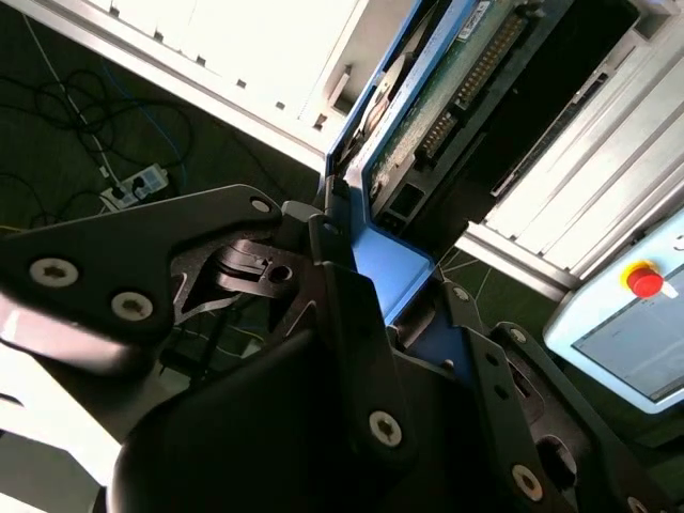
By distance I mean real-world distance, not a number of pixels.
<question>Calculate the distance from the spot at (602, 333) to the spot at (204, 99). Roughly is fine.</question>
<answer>495 mm</answer>
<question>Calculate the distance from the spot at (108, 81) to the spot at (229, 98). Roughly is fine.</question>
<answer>1031 mm</answer>
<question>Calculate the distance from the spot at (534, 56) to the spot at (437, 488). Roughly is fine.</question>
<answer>99 mm</answer>
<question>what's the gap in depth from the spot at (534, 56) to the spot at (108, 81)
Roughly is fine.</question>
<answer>1089 mm</answer>
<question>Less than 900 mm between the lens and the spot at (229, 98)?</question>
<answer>yes</answer>
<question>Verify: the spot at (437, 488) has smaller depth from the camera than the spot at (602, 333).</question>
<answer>yes</answer>
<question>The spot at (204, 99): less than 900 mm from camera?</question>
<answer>yes</answer>
